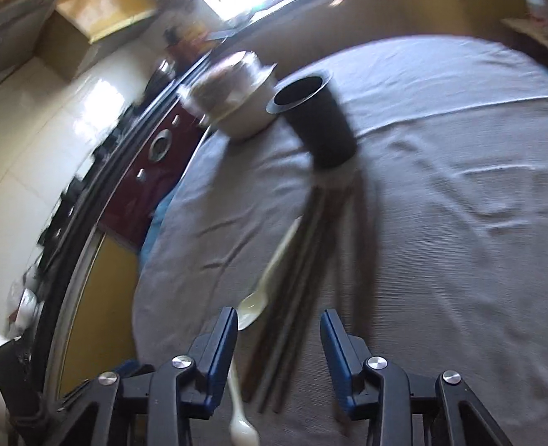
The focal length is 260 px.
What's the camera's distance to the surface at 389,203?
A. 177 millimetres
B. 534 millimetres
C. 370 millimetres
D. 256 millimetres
D
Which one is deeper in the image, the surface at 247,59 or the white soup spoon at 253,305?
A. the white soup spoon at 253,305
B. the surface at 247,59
B
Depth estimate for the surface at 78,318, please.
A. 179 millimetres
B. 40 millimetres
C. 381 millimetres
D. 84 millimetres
C
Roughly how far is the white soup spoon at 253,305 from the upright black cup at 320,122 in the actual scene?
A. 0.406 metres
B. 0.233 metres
B
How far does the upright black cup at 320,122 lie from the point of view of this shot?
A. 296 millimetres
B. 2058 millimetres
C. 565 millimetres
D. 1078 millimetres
A
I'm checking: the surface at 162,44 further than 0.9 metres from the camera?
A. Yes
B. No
A
